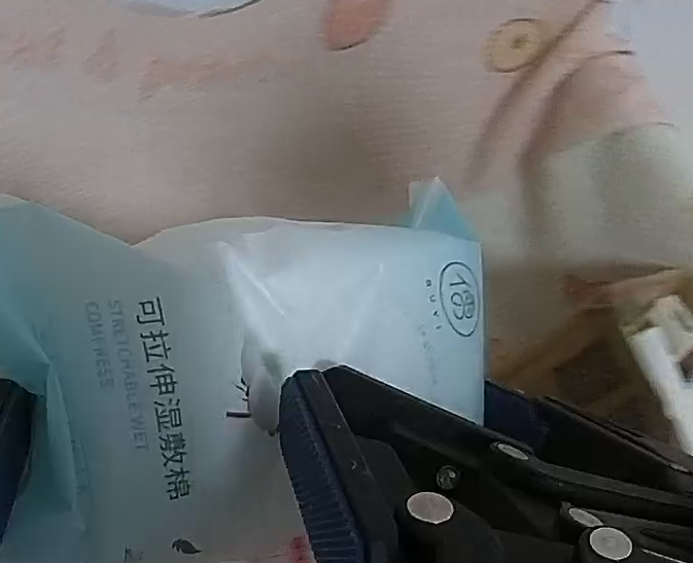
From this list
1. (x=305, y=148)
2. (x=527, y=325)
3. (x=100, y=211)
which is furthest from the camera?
(x=527, y=325)

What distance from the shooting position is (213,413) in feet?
0.398

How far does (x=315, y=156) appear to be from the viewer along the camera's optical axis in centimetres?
50.0

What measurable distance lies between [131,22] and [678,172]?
514 millimetres

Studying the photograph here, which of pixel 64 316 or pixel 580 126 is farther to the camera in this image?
pixel 580 126

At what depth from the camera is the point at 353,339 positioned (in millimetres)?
146

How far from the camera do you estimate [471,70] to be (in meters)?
0.571

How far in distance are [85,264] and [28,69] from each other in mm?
243

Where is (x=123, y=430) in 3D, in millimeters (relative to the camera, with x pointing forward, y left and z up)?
(111, 40, -29)

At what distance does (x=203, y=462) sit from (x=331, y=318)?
0.042 metres

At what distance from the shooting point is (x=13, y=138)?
0.985 feet

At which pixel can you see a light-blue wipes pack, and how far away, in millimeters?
(117, 353), 110 millimeters

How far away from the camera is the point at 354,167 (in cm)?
53.5

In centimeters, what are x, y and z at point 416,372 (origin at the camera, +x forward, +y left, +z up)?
(16.0, -1.8, -2.3)

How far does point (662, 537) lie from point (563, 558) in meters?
0.056

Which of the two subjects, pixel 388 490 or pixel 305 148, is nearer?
pixel 388 490

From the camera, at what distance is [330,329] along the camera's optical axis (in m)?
0.141

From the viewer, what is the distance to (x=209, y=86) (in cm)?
39.8
